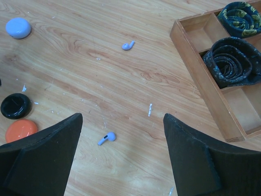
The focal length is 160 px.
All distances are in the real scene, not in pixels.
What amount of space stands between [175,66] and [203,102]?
3.80 inches

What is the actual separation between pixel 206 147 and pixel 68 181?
0.846 feet

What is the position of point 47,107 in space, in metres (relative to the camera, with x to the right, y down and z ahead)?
(-0.157, 0.021, 0.302)

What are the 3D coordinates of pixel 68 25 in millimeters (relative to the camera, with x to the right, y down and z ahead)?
(-144, -169, 375)

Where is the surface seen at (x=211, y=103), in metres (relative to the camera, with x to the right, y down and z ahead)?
(0.157, 0.012, 0.301)

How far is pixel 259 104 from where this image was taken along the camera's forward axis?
0.982ft

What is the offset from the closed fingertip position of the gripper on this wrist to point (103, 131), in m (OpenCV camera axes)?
(-0.040, 0.044, 0.141)

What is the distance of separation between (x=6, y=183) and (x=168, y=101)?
11.22 inches

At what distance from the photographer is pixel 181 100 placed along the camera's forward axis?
0.319m

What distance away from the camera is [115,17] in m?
0.391

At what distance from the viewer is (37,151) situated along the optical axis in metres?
0.079

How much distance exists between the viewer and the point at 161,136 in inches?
11.48

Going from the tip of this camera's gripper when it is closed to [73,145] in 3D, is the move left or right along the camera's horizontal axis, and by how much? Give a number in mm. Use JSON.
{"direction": "left", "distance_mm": 39}

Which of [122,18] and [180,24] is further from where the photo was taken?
[122,18]

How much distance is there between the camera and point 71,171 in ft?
0.868

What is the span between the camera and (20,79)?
1.053 ft

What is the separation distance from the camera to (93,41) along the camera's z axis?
36.2 cm

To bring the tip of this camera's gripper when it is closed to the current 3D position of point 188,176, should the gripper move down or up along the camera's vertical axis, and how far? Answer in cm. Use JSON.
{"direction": "down", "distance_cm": 2.6}

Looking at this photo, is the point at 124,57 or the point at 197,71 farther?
the point at 124,57

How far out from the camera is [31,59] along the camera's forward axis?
33.8 centimetres

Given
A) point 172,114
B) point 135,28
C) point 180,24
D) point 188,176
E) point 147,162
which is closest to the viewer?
point 188,176

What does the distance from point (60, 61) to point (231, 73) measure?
347mm

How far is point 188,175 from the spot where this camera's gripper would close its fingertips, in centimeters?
7.6

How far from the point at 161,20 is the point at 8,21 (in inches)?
13.86

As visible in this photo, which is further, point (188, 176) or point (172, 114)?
point (172, 114)

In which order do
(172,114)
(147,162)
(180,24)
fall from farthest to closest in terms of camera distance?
(180,24) → (172,114) → (147,162)

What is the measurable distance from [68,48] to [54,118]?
0.157 m
